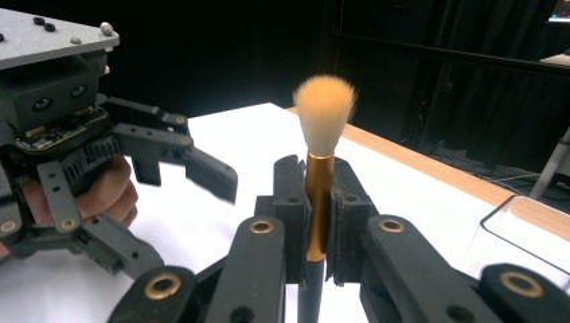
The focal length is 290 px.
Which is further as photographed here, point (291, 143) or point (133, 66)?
point (133, 66)

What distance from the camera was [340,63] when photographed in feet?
4.884

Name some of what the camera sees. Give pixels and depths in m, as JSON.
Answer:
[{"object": "makeup brush", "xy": [321, 135], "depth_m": 0.079}]

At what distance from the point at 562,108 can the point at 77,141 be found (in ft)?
6.918

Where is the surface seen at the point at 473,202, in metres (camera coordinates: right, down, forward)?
(0.238, 0.052, 0.365)

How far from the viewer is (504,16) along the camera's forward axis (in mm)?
1636

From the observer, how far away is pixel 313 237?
0.295 feet

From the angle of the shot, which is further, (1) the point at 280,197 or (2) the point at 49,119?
(2) the point at 49,119

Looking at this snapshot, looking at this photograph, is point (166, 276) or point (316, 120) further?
point (316, 120)

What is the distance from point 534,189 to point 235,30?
5.171ft

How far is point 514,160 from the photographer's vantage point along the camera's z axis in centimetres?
178.0

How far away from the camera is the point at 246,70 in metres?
1.379

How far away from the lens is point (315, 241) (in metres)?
0.090

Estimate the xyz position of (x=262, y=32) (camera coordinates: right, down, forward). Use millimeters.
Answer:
(-100, -594, 1351)

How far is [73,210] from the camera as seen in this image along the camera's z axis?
0.139 m

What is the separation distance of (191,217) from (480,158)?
2125mm

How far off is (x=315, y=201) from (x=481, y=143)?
2.204 m

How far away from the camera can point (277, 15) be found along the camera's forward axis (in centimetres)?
136.0
